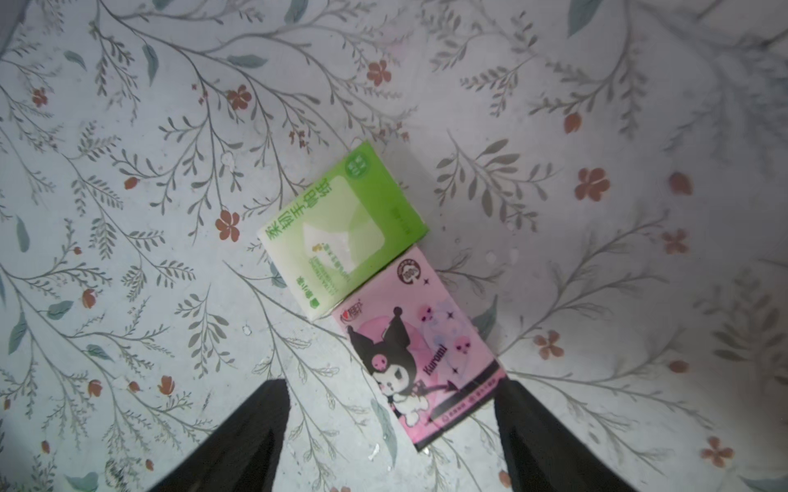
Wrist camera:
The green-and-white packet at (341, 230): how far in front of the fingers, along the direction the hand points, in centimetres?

5.9 centimetres.

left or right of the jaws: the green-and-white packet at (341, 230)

Left.

